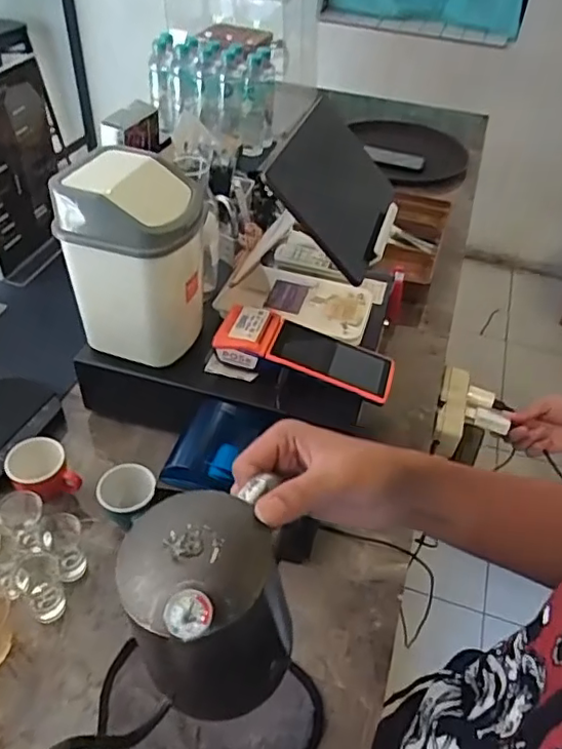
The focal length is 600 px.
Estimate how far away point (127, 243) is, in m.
0.619
